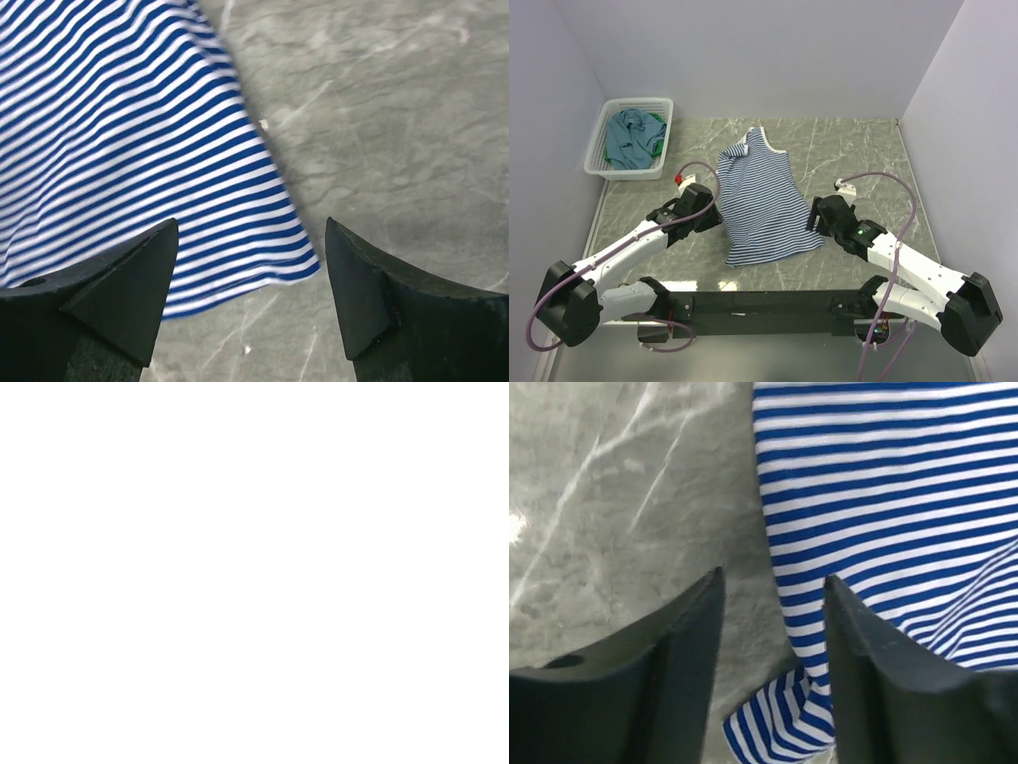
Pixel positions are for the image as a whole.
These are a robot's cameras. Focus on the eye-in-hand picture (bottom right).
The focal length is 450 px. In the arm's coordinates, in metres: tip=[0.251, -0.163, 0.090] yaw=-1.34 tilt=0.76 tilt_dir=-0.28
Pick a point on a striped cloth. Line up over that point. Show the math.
Striped cloth: at (940, 425)
Going straight down, the gripper lands at: (714, 531)
Offset right in the image ≈ 0.124 m
Offset up in the image ≈ 0.051 m
Image right, in the arm's axes = (cos(yaw), sin(yaw)) = (cos(-1.34), sin(-1.34)) = (0.229, -0.973)
Image up, in the arm's axes = (-sin(yaw), cos(yaw)) = (0.973, 0.229)
Move = offset right · image right + offset up · image up = 0.124 · (0.229, -0.973) + 0.051 · (0.973, 0.229) = (0.078, -0.109) m
Target = tip + move = (0.251, -0.163) + (0.078, -0.109) = (0.329, -0.272) m
Distance to move = √(0.078² + (-0.109)²) = 0.134 m
Lined up before moving (within 0.02 m)? 0.134 ≥ 0.02, so no
